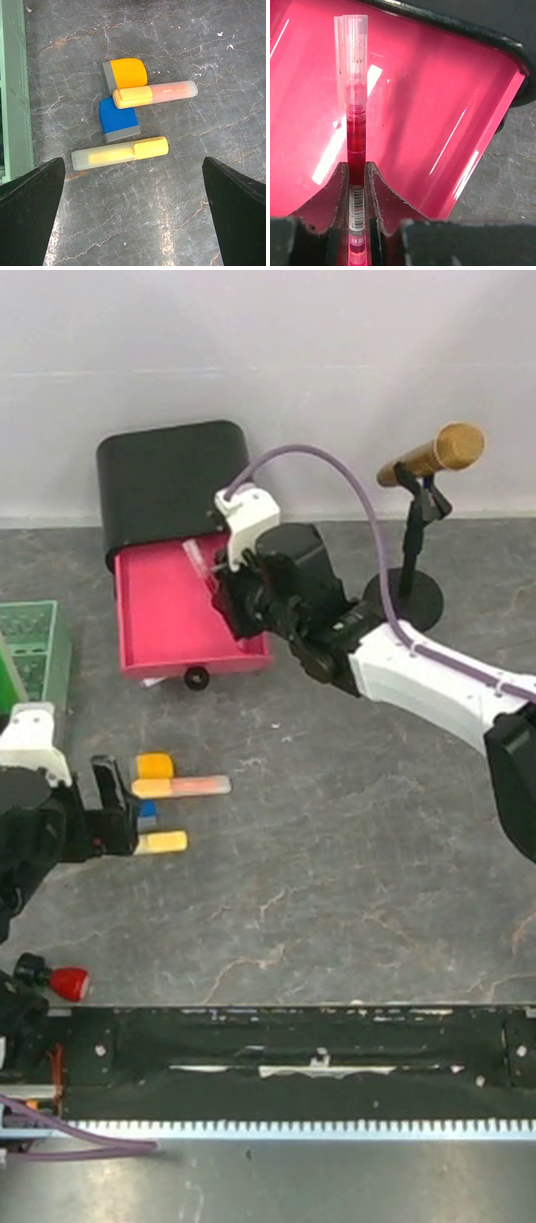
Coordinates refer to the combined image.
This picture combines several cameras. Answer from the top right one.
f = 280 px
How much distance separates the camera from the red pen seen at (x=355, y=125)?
0.131 metres
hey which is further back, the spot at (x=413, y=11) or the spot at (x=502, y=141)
the spot at (x=502, y=141)
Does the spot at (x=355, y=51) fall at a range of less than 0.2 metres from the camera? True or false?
true
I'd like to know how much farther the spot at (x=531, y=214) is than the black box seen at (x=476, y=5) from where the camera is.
0.149 metres
